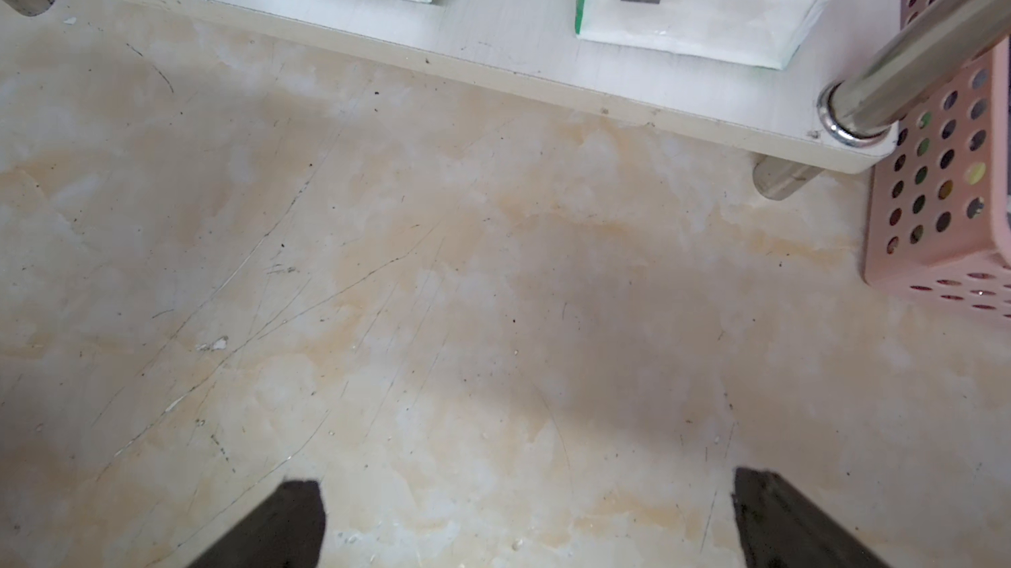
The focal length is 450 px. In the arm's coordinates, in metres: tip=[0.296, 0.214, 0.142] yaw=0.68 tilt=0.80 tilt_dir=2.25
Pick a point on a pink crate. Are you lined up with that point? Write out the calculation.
Pink crate: at (945, 253)
Going straight down, the gripper lands at: (525, 465)
Error right in the picture ≈ 0.176 m
Error up in the picture ≈ 0.083 m
Picture right, in the arm's axes = (cos(yaw), sin(yaw)) = (cos(0.68), sin(0.68)) = (0.778, 0.629)
Picture up, in the arm's axes = (-sin(yaw), cos(yaw)) = (-0.629, 0.778)
Move = error right * picture right + error up * picture up = 0.176 * (0.778, 0.629) + 0.083 * (-0.629, 0.778) = (0.085, 0.175) m
Target = tip + move = (0.296, 0.214) + (0.085, 0.175) = (0.381, 0.389) m
Length of the move = sqrt(0.085^2 + 0.175^2) = 0.195 m
Lined up (within 0.02 m)? 0.195 >= 0.02, so no
